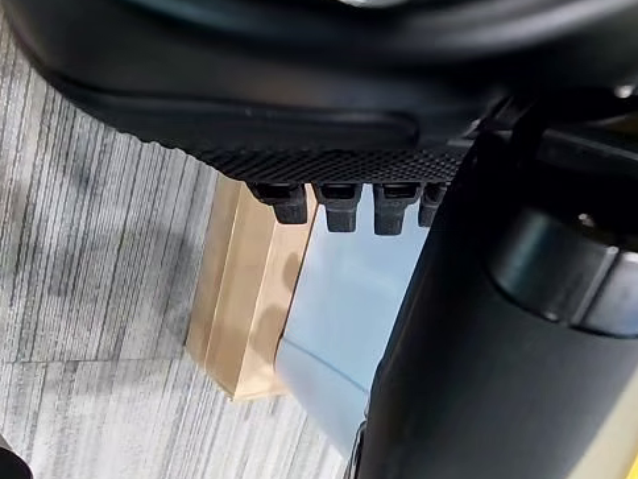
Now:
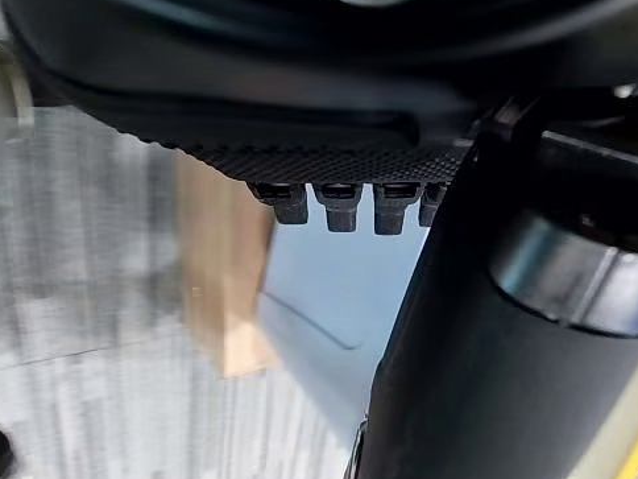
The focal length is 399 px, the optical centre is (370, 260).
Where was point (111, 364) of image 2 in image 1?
[104, 379]
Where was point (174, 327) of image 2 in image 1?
[175, 350]
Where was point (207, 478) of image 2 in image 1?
out of view
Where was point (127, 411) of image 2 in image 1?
[105, 435]
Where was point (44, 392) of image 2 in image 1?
[30, 399]
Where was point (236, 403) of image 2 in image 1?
[213, 445]
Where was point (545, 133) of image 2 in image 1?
on the gripper
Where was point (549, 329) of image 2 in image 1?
on the gripper
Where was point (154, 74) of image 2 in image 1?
on the gripper
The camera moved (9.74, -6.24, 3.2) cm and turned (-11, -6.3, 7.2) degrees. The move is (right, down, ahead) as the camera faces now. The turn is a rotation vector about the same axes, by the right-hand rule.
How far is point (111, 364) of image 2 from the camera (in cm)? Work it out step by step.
Same point in image 1: (104, 379)
Lens distortion: small
Without the rotation = (104, 379) rotated by (11, 6.3, -7.2) degrees = (183, 321)
Parallax in x = 183 - 111 = 72 px
Pixels from centre = 183 - 370 = -187 px
Depth = (focal length * move right - pixels from centre * move ahead) / parallax = (399 * 9.74 - (-187) * 3.2) / 72 = (3886.26 - (-598.4)) / 72 = 4484.66 / 72 = 62.3 cm
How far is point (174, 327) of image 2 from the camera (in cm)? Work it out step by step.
Same point in image 1: (175, 350)
Lens distortion: small
Without the rotation = (175, 350) rotated by (11, 6.3, -7.2) degrees = (238, 289)
Parallax in x = 238 - 174 = 64 px
Pixels from centre = 238 - 370 = -132 px
Depth = (focal length * move right - pixels from centre * move ahead) / parallax = (399 * 9.74 - (-132) * 3.2) / 64 = (3886.26 - (-422.4)) / 64 = 4308.66 / 64 = 67.3 cm
